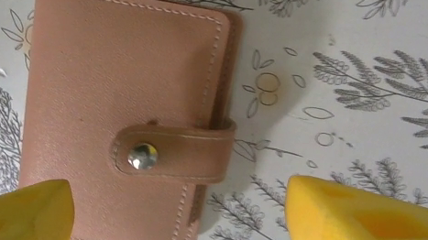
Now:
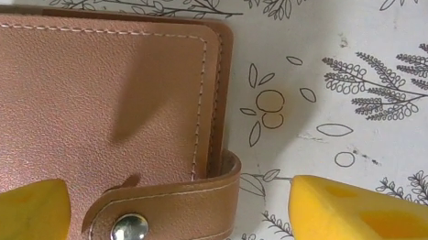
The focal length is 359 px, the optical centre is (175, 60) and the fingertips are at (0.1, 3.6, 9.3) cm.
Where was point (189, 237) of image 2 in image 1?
[188, 174]
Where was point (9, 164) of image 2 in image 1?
[61, 99]
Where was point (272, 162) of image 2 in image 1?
[264, 134]
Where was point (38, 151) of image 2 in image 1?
[84, 92]
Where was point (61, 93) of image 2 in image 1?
[108, 49]
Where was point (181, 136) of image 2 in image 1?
[191, 93]
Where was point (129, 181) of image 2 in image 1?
[148, 124]
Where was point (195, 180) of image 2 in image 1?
[198, 129]
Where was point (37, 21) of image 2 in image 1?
out of view
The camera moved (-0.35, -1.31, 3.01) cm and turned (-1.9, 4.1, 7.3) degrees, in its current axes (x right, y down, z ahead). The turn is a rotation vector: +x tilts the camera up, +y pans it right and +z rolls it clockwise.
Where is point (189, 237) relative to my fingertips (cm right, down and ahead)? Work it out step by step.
Same point in image 1: (188, 174)
Lens distortion: small
Corrected for the turn = (188, 174) rotated by (1.9, -4.1, -7.3) degrees = (176, 160)
Parallax in y = 160 − 237 = -77 px
Pixels from centre = 160 − 60 = 100 px
Depth = (focal length × move down − pixels from centre × move ahead) / parallax = (359 × (-1.31) − 100 × 3.01) / (-77) = (-470.29 − 301) / (-77) = -771.29 / (-77) = 10.0 cm
Right of the camera = (x − centre x) × depth / focal length = (189 − 175) × 10.0 / 359 = 0.4 cm
Down from the camera = (y − centre y) × depth / focal length = (237 − 60) × 10.0 / 359 = 4.9 cm
From the fingertips = (right, down, depth) − fingertips = (0.4, 4.9, 10.0) − (0.1, 3.6, 9.3) = (0.3, 1.3, 0.7) cm
Between the fingers? maybe
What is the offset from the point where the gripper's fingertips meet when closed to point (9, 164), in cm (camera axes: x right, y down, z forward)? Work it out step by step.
Same point in image 1: (61, 99)
Lens distortion: small
Corrected for the turn = (61, 99) rotated by (1.9, -4.1, -7.3) degrees = (38, 104)
Parallax in y = 104 − 164 = -60 px
Pixels from centre = 104 − 60 = 44 px
Depth = (focal length × move down − pixels from centre × move ahead) / parallax = (359 × (-1.31) − 44 × 3.01) / (-60) = (-470.29 − 132.44) / (-60) = -602.73 / (-60) = 10.0 cm
Right of the camera = (x − centre x) × depth / focal length = (9 − 175) × 10.0 / 359 = -4.6 cm
Down from the camera = (y − centre y) × depth / focal length = (164 − 60) × 10.0 / 359 = 2.9 cm
From the fingertips = (right, down, depth) − fingertips = (-4.6, 2.9, 10.0) − (0.1, 3.6, 9.3) = (-4.7, -0.7, 0.7) cm
Between the fingers? maybe
